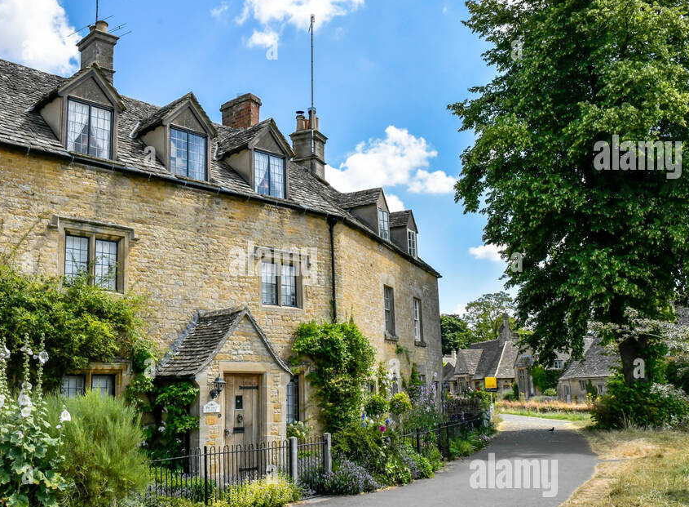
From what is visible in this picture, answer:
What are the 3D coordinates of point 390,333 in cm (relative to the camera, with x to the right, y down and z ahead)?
(178, 322, 2313)

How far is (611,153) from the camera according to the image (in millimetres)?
21260

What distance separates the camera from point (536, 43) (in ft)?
74.5

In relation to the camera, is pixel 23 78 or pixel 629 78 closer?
pixel 23 78

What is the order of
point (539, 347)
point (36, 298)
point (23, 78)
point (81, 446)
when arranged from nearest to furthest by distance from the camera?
1. point (81, 446)
2. point (36, 298)
3. point (23, 78)
4. point (539, 347)

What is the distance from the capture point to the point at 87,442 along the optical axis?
8.07 meters

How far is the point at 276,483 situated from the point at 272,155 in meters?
10.5

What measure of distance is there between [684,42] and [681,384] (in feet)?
55.3

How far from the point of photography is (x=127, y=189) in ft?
47.8

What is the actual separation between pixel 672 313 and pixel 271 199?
1427 cm

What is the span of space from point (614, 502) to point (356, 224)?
491 inches

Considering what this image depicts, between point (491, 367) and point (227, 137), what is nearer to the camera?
point (227, 137)

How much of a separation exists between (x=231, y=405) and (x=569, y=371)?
4748cm

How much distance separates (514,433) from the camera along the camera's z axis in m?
24.3

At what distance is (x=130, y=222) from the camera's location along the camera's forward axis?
14416mm

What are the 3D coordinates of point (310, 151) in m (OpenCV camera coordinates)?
(-1.51, -4.20, 24.35)

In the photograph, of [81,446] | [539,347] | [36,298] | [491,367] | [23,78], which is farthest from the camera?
[491,367]

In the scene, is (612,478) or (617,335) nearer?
(612,478)

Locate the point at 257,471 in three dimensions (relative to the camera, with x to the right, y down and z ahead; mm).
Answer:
(-1966, 4904, 12455)

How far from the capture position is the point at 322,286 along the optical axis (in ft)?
60.6

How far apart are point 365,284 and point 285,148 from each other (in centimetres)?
573

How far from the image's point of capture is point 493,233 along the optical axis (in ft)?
79.1

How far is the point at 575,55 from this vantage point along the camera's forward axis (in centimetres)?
2278
